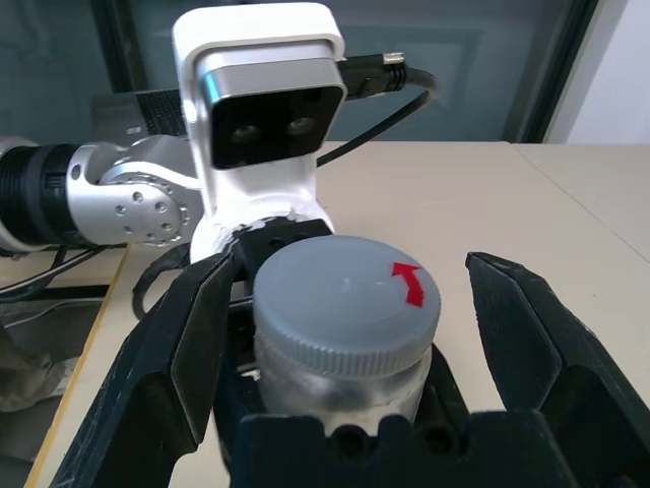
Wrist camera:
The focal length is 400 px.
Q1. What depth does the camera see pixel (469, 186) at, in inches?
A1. 23.6 in.

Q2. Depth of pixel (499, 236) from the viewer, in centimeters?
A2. It's about 49.7 cm away.

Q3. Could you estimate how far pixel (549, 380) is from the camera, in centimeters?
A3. It's 7.9 cm away.

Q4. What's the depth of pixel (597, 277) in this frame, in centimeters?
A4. Around 43.9 cm.

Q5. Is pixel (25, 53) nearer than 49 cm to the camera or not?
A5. No

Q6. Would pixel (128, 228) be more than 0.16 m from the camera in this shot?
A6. Yes

